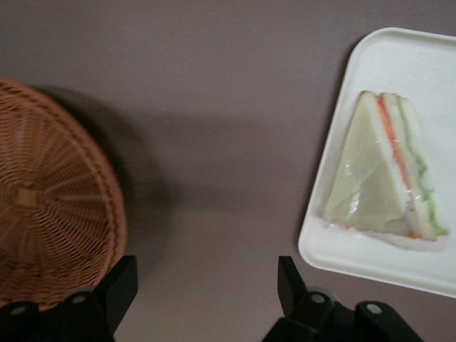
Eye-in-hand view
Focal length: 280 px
Operator: Do the fingers need to come up or go down in the wrist cam's view to aim at the tray at pixel column 420, row 64? Reply in plain English.
Robot: To line up on the tray at pixel column 420, row 64, the camera view shows the gripper should go up.
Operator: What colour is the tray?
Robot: The tray is white.
Operator: Is the gripper going to be short of the basket at pixel column 57, row 206 even after moving 40 centimetres in the direction it points? Write 1 for yes and 0 for no.
Robot: 0
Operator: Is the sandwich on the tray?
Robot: Yes, the sandwich is on the tray.
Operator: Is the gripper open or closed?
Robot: The gripper is open.
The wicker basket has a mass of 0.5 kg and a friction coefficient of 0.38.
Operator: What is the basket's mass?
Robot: 0.5 kg
